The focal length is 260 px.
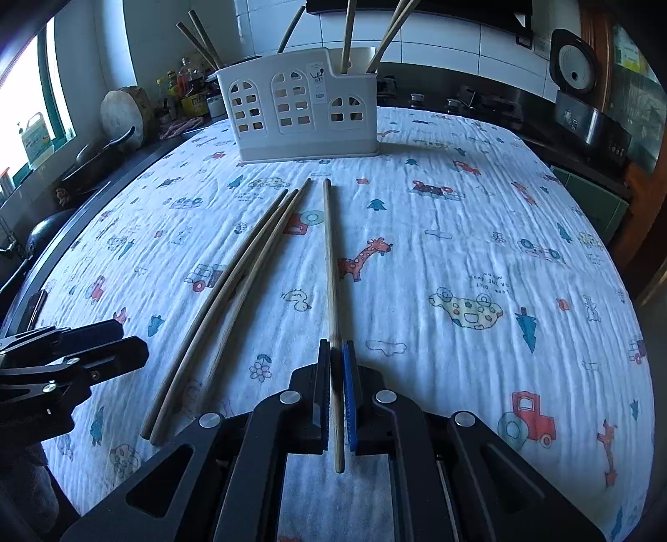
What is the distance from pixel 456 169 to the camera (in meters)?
0.265

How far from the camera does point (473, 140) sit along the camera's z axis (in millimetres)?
342

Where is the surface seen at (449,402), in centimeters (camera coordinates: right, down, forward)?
(6.0, 6.0, 11.1)

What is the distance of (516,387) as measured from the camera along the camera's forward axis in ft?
0.356

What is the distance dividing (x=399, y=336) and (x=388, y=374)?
0.077ft

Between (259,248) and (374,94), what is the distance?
21.9 centimetres

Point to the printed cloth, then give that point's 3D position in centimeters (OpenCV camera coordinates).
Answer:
[480,234], at (12.4, -4.2, 18.7)

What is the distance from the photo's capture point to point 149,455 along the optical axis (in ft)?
0.314

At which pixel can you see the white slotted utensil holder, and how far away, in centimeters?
(304, 109), 24.8 centimeters

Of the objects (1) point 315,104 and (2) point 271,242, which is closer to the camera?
(2) point 271,242

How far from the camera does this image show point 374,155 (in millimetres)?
290

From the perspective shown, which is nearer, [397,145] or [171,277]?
[171,277]

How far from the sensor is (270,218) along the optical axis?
0.696 ft

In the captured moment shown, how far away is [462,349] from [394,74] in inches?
44.14

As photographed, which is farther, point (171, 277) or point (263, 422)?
point (171, 277)

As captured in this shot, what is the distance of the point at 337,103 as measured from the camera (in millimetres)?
241

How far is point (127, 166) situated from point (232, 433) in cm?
91.5

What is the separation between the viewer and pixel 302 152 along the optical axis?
29.4 cm

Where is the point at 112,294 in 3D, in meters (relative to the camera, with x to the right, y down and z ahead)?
(-0.215, 0.010, 0.182)
